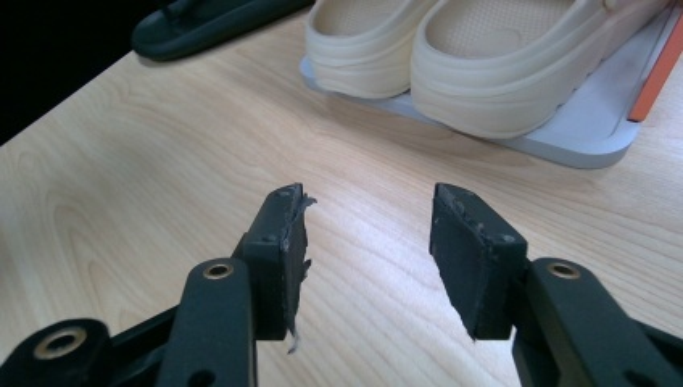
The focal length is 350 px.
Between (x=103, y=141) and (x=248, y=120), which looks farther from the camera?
(x=103, y=141)

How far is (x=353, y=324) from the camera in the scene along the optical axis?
17.9 cm

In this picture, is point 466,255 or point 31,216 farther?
point 31,216

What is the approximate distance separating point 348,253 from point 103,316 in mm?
164

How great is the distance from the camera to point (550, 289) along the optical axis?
0.060 m

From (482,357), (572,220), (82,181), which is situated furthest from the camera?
(82,181)

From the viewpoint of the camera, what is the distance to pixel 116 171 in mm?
306

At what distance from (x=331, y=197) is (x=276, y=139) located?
78mm

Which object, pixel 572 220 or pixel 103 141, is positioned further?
pixel 103 141

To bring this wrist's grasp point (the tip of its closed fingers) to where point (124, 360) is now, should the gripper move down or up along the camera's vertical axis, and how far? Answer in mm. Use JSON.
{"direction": "down", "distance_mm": 23}

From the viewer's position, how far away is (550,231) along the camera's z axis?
17.9 cm

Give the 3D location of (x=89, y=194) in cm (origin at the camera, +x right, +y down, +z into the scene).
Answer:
(-21.6, 0.1, 29.9)

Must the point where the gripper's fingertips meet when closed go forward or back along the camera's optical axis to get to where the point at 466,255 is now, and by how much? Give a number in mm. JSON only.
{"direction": "back", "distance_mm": 35}

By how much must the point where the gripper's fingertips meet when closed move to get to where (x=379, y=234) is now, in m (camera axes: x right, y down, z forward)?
(0.014, 0.018, 0.091)

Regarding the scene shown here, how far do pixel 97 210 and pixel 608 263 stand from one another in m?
0.346

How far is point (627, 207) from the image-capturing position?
6.89 inches

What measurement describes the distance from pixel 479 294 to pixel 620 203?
15.5 cm

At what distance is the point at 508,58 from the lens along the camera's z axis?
0.166 metres

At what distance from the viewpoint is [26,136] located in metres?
0.388

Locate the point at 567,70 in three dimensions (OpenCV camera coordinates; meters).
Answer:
(0.116, -0.063, 0.178)

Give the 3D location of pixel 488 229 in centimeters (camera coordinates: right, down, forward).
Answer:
(3.1, 0.8, 7.3)

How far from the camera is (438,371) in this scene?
0.515 ft

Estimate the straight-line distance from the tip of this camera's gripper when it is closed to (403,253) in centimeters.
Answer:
8.9

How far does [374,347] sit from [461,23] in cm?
19.2

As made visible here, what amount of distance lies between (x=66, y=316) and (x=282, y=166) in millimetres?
175

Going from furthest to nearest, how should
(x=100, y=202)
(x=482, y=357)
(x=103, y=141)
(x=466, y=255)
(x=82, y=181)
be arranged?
(x=103, y=141), (x=82, y=181), (x=100, y=202), (x=482, y=357), (x=466, y=255)

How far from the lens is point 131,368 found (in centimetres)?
6.1
